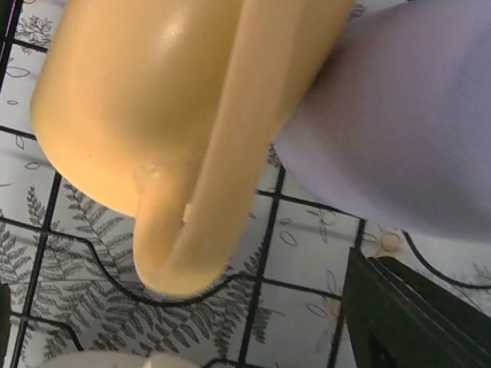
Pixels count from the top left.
Would the lavender tumbler at (481, 109) get closer to the centre if the camera's view shifted right?
[A] yes
[B] no
=> A
Which side of the lavender tumbler at (481, 109) would I tap, right or left as seen in the image, to move it closer to the yellow mug at (171, 40)?
[A] right
[B] left
=> A
Which way should a virtual pan shift the view, left or right, so that the yellow mug at (171, 40) drifts toward the centre?
[A] left
[B] right
=> A
